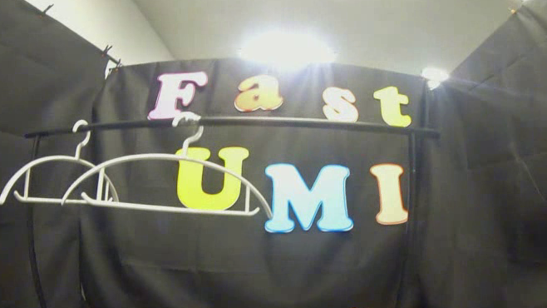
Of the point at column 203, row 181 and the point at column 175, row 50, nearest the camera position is the point at column 203, row 181.
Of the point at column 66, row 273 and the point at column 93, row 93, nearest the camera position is the point at column 66, row 273.
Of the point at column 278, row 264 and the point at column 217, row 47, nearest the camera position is the point at column 278, row 264.
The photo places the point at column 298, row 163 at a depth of 1111 millimetres.
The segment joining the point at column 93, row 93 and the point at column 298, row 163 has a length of 1142 millimetres.
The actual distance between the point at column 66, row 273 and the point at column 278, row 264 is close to 921 millimetres.
